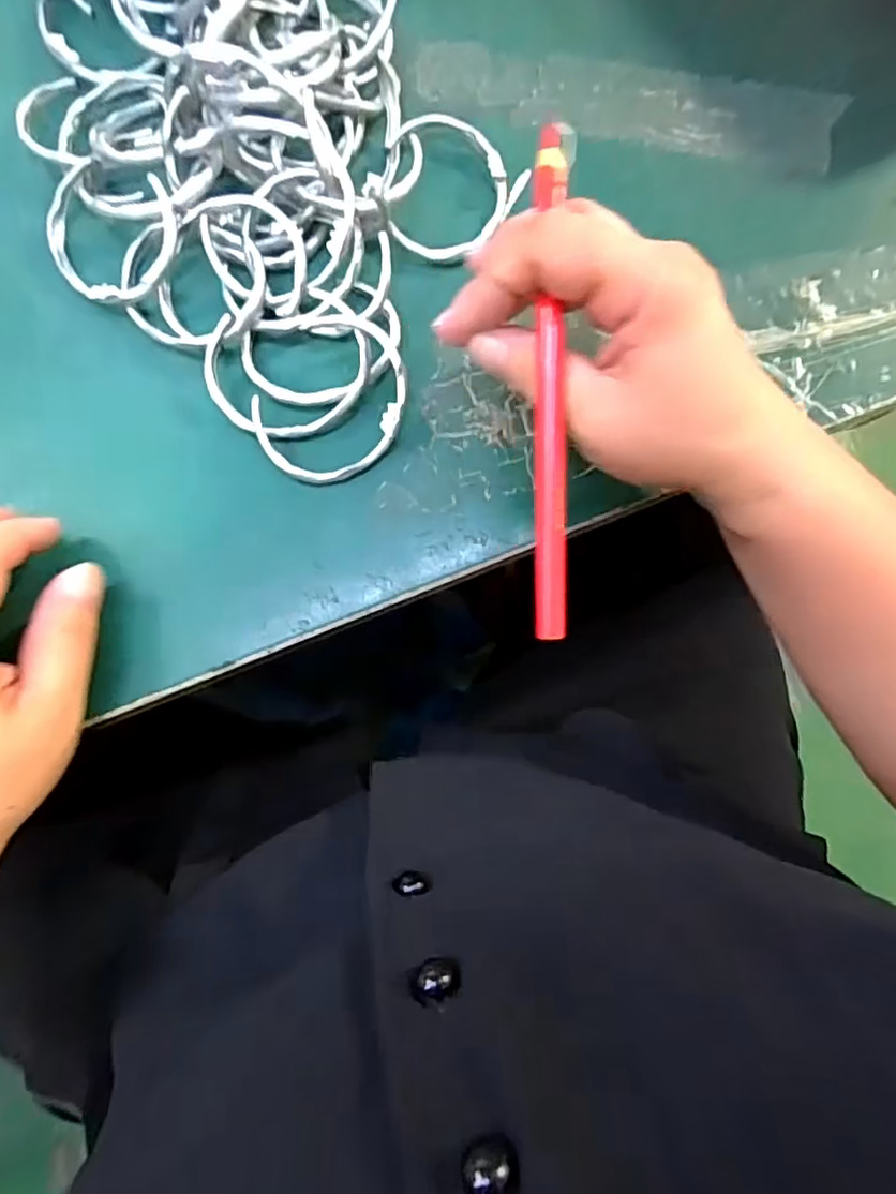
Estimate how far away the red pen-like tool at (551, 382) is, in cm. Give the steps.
Opposite edges: (551, 124), (551, 640)
Physical span parallel to the image plane ≈ 16.8 cm
Apparent span = 640 - 124 = 516 px
Focal length ≈ 660 px
Distance = focal length * physical span / apparent span = 660 * 16.8 / 516 = 21.5 cm
